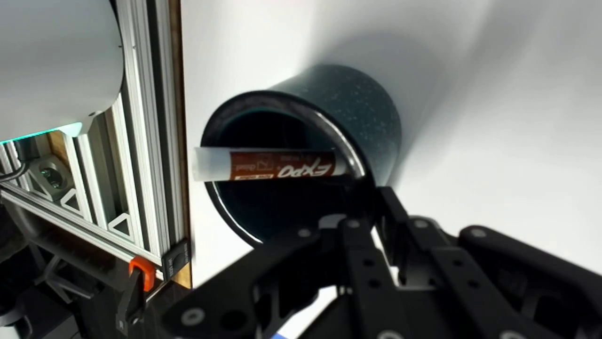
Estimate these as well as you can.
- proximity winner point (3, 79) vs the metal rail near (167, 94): Point (3, 79).
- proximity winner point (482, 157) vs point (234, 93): Point (482, 157).
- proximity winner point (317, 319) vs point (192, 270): Point (317, 319).
